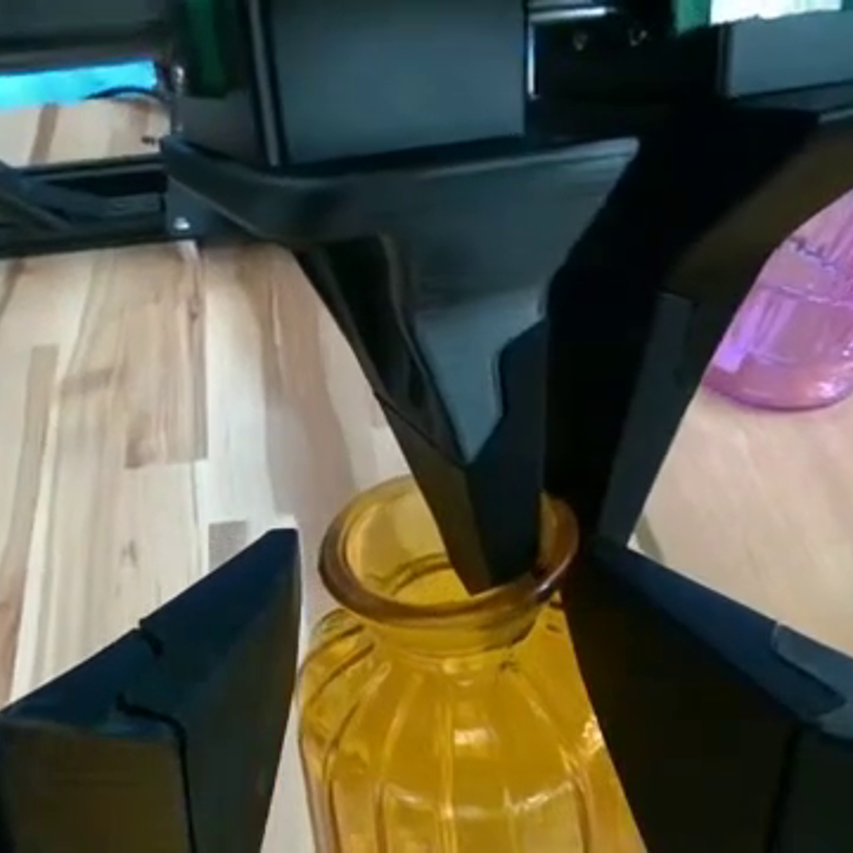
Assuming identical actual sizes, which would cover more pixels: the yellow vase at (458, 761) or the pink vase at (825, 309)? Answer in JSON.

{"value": "the yellow vase"}

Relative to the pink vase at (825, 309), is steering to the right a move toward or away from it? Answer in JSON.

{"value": "toward"}

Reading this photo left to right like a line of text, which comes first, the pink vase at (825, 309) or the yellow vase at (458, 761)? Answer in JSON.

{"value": "the yellow vase"}

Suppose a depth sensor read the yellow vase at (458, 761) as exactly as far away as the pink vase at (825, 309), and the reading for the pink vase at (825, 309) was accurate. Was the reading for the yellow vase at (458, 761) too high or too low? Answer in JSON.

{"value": "too high"}

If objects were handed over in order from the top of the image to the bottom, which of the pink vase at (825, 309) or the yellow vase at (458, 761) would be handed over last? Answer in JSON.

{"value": "the yellow vase"}

